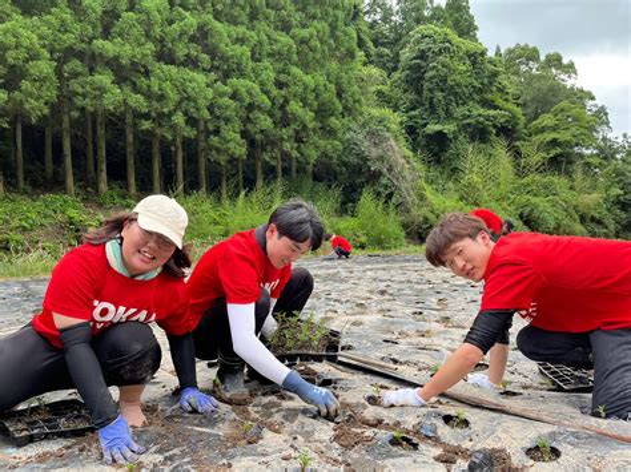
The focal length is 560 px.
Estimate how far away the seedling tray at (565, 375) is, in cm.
349.4
